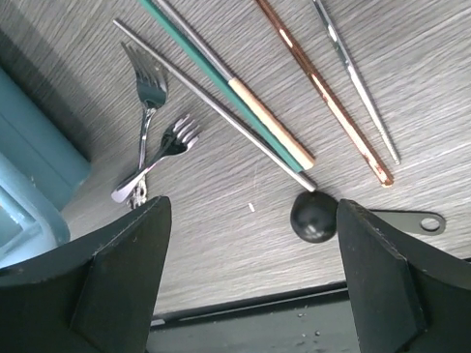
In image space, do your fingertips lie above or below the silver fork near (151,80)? Below.
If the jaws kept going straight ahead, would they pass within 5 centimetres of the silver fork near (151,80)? No.
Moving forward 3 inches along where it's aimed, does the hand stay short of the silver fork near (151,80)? Yes.
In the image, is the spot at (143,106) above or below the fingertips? Above.
